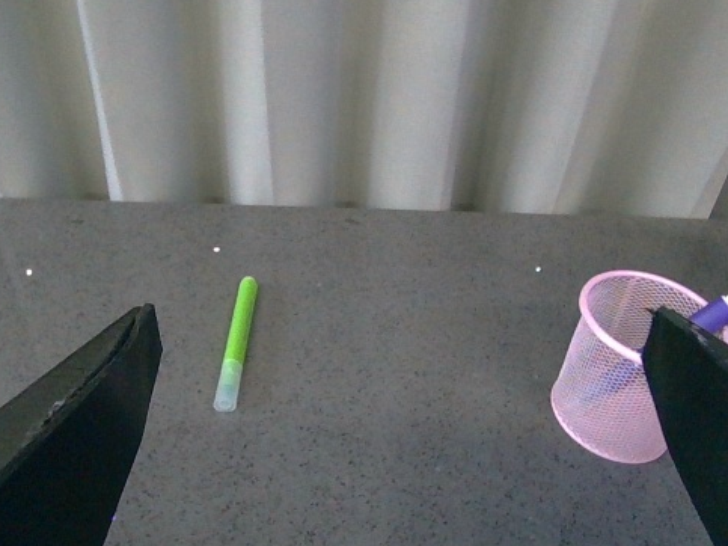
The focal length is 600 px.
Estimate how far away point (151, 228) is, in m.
0.604
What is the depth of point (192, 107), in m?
0.632
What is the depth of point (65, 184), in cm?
68.9
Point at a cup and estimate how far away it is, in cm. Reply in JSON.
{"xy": [627, 365], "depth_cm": 35.6}
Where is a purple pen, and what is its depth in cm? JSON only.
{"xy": [718, 314], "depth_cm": 36.4}
